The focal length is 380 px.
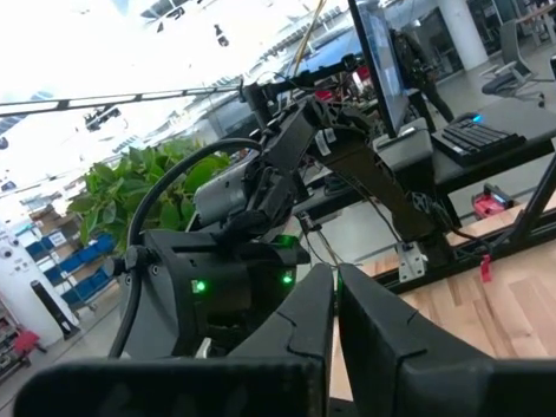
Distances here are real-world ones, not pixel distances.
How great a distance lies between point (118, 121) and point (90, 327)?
119.06 inches

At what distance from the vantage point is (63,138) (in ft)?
17.783

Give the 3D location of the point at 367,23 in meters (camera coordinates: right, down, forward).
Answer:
(0.249, -0.513, 1.046)

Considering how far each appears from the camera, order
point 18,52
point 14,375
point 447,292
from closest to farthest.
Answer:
point 447,292 < point 18,52 < point 14,375

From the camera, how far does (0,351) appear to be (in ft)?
16.667

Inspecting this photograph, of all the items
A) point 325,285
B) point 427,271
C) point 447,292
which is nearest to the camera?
point 325,285

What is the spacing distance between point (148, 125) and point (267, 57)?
6.189 ft

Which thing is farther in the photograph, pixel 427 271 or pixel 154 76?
pixel 154 76

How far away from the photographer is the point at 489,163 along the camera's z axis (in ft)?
3.283

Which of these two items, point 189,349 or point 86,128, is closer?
point 189,349

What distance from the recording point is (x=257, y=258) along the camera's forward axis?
28.3cm

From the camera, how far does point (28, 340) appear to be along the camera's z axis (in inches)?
210.47

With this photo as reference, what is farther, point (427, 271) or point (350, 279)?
point (427, 271)

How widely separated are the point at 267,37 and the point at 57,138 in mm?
3176

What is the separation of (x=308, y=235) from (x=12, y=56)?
3.922m

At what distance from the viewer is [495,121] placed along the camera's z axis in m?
1.215

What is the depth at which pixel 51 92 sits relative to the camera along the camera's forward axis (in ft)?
13.486

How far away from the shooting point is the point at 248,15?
4665mm

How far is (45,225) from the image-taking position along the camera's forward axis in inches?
221.52

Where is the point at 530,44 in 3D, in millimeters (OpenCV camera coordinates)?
(3448, -2241, 5000)

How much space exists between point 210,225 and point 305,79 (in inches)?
42.60

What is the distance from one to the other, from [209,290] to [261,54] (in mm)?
5197

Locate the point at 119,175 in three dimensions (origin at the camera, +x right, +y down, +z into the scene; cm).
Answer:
(-21.0, -4.4, 52.0)
